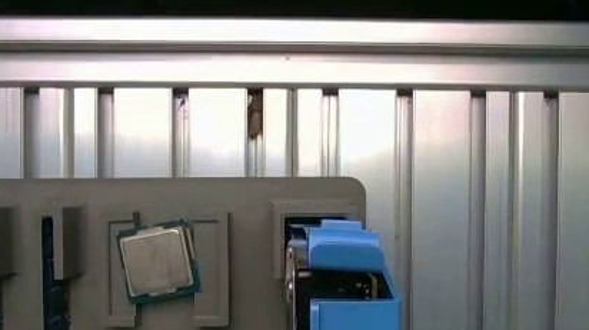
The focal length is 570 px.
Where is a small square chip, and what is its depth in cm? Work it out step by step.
Pixel: (157, 252)
Edges: (152, 226), (165, 298)
Size in the image = sqrt((165 - 152)^2 + (298 - 226)^2) = 73 px
Real size ≈ 3.7 cm
Depth = focal length * real size / size in the image = 570 * 3.7 / 73 = 28.9 cm
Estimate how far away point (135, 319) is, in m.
0.29
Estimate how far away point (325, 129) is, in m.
0.30
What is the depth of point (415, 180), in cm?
30.5
